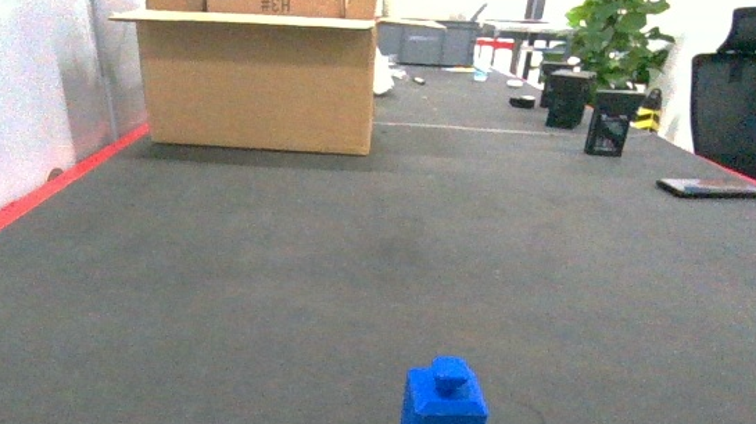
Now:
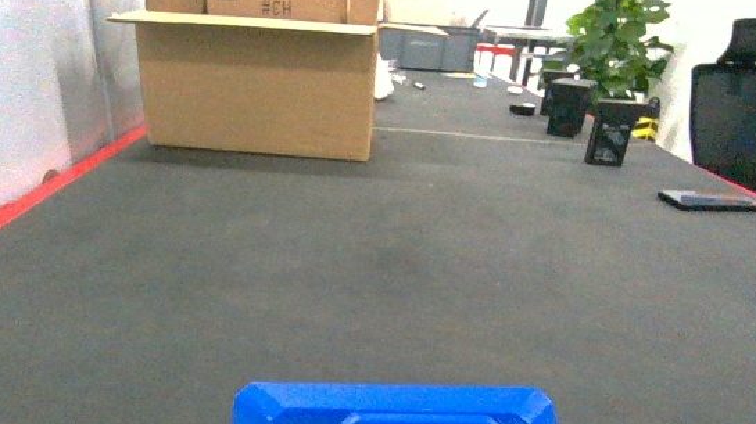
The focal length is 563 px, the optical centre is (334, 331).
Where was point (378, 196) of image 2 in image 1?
[378, 188]
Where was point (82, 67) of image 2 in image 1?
[84, 66]
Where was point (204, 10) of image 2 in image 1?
[204, 8]
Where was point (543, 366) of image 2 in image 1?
[542, 349]
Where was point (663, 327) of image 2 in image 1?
[661, 310]
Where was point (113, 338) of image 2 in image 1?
[120, 328]
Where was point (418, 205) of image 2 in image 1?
[418, 197]
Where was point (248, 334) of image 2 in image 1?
[253, 323]
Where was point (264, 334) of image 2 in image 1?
[267, 322]
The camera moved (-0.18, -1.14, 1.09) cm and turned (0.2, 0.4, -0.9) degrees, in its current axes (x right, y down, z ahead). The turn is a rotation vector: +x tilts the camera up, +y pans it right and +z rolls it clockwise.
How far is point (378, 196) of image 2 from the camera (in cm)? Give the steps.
In image 1: (378, 188)
Lens distortion: small
Without the rotation = (378, 188) rotated by (-0.2, -0.4, 0.9) degrees = (376, 191)
Shift in y = 191 − 196 = -5 px, too small to triangulate
Depth by eye ≈ 95.6 cm
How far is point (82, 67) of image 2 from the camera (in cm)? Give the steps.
In image 1: (84, 66)
Lens distortion: small
Without the rotation = (84, 66) rotated by (-0.2, -0.4, 0.9) degrees = (84, 64)
Shift in y = 64 − 67 = -3 px, too small to triangulate
Depth by eye ≈ 103.7 cm
